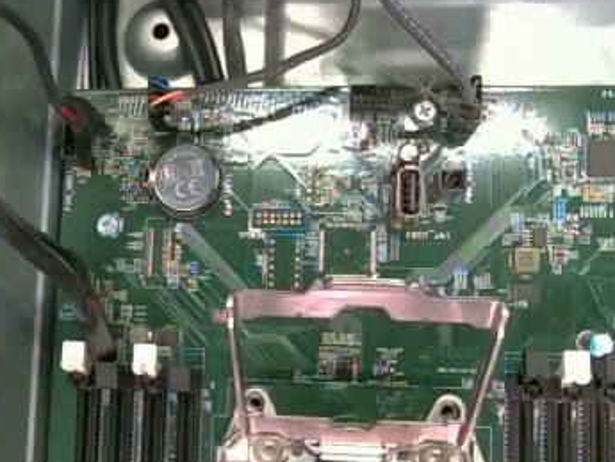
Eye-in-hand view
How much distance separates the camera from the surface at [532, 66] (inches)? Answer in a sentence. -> The camera is separated from the surface at [532, 66] by 8.6 inches.
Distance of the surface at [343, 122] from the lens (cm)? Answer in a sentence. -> Seen from the camera, the surface at [343, 122] lies at a depth of 21.2 centimeters.
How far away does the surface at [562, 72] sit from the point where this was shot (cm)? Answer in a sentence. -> Measured from the camera, the surface at [562, 72] is 21.9 centimeters away.
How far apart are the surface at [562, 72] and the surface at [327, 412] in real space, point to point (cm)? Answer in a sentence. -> A straight line from the surface at [562, 72] to the surface at [327, 412] would be 12.1 centimeters long.
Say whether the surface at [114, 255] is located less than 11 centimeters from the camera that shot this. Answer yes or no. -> No
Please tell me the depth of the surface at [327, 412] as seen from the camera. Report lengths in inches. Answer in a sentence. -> From the lens, the surface at [327, 412] is about 7.9 inches away.
